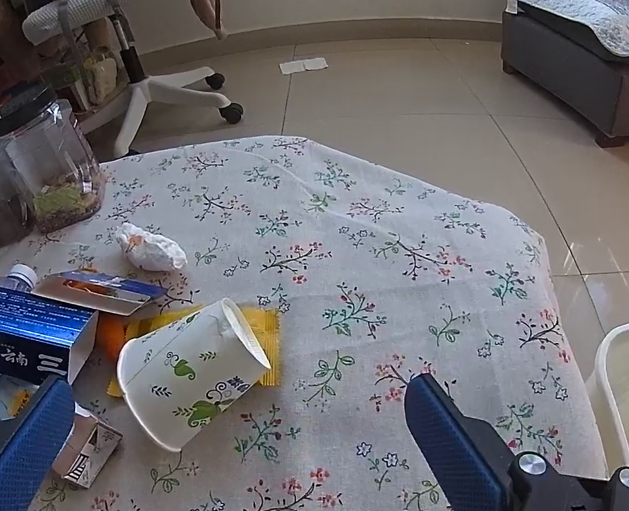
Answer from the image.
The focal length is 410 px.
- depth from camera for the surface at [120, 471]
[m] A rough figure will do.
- 0.22 m
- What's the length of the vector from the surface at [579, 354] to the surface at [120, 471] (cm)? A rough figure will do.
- 62 cm
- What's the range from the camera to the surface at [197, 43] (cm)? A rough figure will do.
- 158 cm
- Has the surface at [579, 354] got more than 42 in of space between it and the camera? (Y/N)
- N
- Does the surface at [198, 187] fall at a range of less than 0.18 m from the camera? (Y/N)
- N
